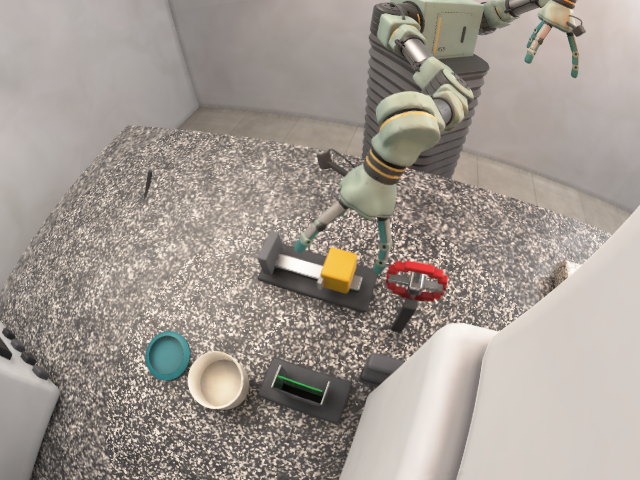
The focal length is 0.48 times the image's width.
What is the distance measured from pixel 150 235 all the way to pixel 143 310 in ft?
0.759

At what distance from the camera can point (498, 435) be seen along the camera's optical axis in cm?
9.9

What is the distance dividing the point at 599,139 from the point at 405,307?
7.760 feet

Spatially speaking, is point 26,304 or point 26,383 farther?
point 26,304

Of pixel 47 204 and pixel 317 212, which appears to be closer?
pixel 317 212

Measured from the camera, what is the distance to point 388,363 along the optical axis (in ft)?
1.366

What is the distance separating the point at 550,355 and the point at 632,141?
2.734 meters

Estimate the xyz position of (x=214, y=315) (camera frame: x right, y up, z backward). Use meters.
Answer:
(-0.238, -0.170, -0.659)

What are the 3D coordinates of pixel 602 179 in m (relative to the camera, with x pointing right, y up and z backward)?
(2.334, 0.500, -1.775)

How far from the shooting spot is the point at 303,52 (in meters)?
1.987

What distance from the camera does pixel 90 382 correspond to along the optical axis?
21.81 inches

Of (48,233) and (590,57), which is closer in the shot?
(48,233)

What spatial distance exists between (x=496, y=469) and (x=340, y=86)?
240.8 centimetres

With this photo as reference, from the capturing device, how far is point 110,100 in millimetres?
1730

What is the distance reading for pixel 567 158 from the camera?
1.822m

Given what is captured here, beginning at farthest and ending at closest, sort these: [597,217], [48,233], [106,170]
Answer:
[597,217], [106,170], [48,233]

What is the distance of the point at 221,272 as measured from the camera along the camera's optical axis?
721 millimetres

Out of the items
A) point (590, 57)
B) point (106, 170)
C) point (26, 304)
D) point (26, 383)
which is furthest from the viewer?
point (590, 57)

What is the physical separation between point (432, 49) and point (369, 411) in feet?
3.185

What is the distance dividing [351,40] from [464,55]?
48.08 inches

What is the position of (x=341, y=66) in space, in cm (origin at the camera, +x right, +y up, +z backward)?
(15.5, 125.3, -199.8)

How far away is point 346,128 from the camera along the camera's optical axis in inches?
94.00

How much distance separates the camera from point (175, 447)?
489mm
